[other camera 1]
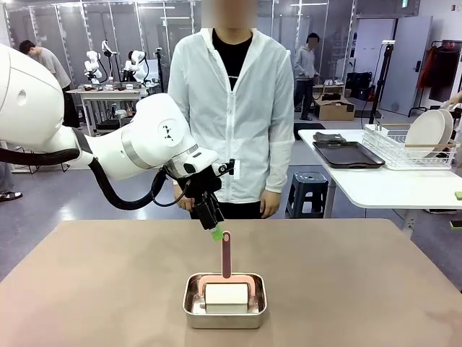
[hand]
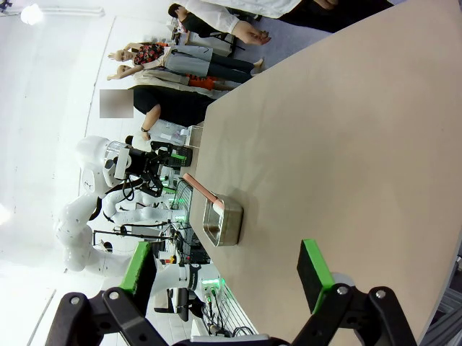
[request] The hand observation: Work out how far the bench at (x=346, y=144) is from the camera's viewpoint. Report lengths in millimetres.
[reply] Around 347 millimeters.
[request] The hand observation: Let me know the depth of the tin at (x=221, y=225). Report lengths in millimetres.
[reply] Around 626 millimeters.
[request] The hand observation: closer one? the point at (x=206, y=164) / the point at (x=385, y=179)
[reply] The point at (x=385, y=179).
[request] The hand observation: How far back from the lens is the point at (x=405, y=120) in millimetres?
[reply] Around 252 millimeters.
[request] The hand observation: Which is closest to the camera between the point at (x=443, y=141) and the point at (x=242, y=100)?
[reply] The point at (x=443, y=141).
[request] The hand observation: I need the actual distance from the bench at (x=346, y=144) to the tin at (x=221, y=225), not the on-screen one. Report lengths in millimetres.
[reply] Around 374 millimeters.
